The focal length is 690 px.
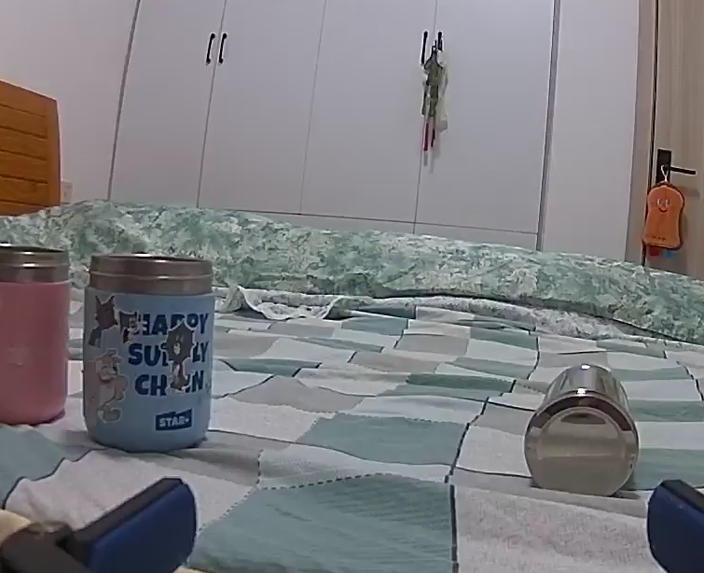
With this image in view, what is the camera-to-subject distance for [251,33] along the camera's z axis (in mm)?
2669

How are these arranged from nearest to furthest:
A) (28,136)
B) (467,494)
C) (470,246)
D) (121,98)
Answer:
(467,494)
(470,246)
(28,136)
(121,98)

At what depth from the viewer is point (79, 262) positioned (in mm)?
1439

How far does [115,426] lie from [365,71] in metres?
2.330

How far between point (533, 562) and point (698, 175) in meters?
2.333

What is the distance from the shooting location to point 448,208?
8.028ft

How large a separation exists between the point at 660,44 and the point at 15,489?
2534 millimetres

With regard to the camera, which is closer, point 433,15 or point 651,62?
point 651,62

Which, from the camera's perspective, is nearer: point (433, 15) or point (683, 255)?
point (683, 255)

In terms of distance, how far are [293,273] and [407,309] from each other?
0.897ft

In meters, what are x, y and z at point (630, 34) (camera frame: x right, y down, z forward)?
(0.998, -0.940, 2.276)

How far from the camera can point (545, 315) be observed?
113.3 cm

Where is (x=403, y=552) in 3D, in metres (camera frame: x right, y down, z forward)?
(0.019, 0.105, 0.260)

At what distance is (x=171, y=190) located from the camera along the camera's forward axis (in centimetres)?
275.7

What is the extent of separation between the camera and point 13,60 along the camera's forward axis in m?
2.167

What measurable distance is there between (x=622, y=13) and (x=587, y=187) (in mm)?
687

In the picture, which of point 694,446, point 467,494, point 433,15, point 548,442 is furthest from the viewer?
point 433,15

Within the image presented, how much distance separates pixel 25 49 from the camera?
221.1 cm

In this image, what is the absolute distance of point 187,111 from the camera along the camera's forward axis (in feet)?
8.990

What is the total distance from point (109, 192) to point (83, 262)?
1.515 m

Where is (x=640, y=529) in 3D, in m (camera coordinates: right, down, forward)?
(0.118, 0.100, 0.256)

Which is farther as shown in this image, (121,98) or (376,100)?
(121,98)

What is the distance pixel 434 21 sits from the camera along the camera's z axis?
2467 mm
